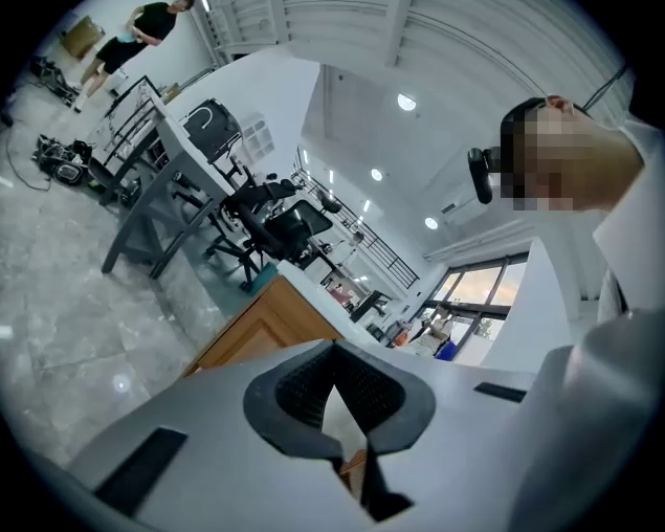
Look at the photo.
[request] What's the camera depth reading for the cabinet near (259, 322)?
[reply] 0.34m
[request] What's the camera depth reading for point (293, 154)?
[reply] 4.32m
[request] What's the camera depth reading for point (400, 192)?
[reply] 6.04m
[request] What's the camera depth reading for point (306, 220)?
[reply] 1.20m
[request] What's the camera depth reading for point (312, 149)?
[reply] 7.75m
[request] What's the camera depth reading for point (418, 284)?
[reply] 6.51m
